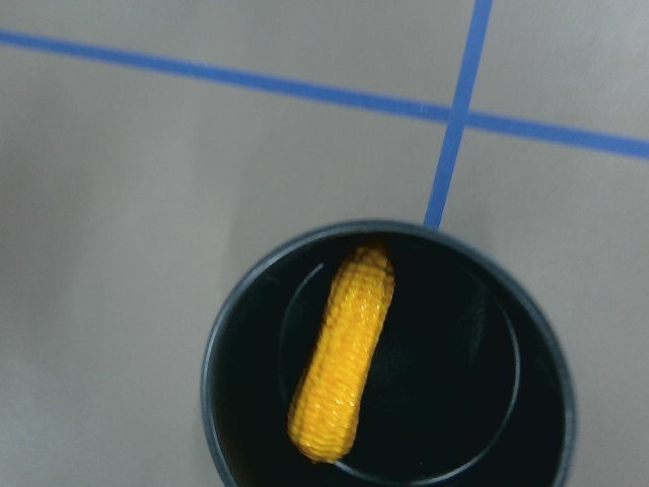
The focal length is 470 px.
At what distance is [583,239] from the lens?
269mm

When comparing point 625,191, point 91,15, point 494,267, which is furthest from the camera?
point 91,15

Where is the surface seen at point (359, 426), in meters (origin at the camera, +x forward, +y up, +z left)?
(0.297, -0.117, -0.022)

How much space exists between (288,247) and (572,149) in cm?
17.6

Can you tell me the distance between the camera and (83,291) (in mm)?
348

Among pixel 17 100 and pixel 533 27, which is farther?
pixel 17 100

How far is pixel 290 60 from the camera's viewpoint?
30.7 centimetres

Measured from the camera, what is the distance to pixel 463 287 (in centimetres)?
28.0

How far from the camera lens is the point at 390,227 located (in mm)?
208

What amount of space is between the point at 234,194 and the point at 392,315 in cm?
13.3

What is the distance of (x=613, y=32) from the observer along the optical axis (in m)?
0.26

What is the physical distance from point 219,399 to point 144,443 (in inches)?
5.46

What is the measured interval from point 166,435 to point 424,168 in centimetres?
25.8

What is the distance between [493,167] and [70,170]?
29.9cm

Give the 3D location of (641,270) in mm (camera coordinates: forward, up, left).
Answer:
(262, -16, -178)

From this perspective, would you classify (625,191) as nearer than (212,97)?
Yes

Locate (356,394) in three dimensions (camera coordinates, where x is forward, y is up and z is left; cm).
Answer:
(25.5, -8.3, -1.7)

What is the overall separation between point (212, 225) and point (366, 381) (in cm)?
14.7

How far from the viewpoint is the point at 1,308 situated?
36.7 centimetres

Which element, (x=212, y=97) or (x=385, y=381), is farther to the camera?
(x=212, y=97)

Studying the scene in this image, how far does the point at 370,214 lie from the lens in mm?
297

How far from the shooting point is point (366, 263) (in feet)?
0.88

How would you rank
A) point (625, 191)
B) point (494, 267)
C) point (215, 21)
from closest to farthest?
point (494, 267) < point (625, 191) < point (215, 21)
